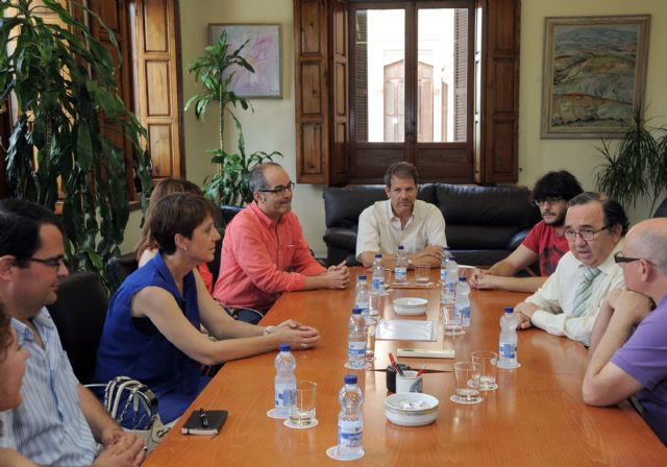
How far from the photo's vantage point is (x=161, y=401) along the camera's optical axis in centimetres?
224

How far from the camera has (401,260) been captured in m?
3.66

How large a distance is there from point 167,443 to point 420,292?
1869 millimetres

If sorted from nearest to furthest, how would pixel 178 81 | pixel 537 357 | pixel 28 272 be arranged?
pixel 28 272, pixel 537 357, pixel 178 81

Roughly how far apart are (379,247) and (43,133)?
2.04 m

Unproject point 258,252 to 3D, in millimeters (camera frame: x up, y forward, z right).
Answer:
(-93, 3324, -359)

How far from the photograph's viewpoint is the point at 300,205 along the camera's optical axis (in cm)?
752

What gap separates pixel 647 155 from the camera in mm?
6895

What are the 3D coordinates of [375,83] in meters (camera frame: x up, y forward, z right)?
(1.64, 7.55, 0.46)

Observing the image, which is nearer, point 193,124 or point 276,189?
point 276,189

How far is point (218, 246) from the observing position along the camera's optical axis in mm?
3908

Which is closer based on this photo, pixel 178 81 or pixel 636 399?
pixel 636 399

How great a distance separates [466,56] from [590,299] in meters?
5.34

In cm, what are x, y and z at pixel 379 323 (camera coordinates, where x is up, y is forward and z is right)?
(-34, 262, 18)

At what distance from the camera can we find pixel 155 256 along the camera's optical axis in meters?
2.35

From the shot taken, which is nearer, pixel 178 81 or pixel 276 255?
pixel 276 255

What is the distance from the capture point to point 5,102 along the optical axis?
365 cm

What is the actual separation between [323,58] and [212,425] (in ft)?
19.2

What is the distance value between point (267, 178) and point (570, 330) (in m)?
1.67

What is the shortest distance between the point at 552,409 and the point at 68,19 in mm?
2566

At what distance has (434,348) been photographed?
7.52 feet

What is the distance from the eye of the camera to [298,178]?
7.23 metres

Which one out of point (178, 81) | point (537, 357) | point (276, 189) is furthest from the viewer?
point (178, 81)
